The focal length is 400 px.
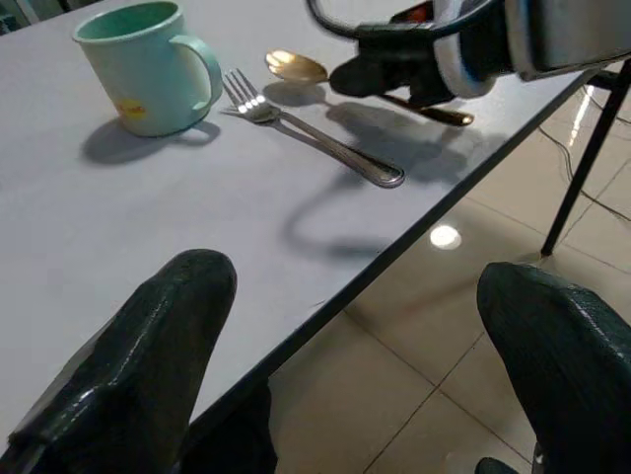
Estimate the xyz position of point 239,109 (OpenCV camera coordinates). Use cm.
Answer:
(-6.7, -10.6, 33.7)

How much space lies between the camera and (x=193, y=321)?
3.07 inches

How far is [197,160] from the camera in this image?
0.299 metres

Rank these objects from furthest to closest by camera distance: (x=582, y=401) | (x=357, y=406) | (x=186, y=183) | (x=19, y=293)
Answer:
(x=357, y=406) > (x=186, y=183) > (x=19, y=293) > (x=582, y=401)

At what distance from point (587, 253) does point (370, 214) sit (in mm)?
1007

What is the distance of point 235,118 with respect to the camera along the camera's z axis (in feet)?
1.093

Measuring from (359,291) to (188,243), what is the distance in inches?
4.19

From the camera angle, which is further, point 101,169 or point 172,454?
point 101,169

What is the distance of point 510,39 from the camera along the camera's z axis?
0.205m

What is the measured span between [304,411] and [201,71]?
0.735 metres

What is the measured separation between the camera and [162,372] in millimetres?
66

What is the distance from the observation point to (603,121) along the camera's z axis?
75.7 cm

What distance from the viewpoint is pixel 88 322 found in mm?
214

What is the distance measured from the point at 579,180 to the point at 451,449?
0.618 meters

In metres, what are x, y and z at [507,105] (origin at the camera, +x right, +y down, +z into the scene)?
(0.142, -0.099, 0.302)

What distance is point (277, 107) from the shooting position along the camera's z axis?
33.7cm
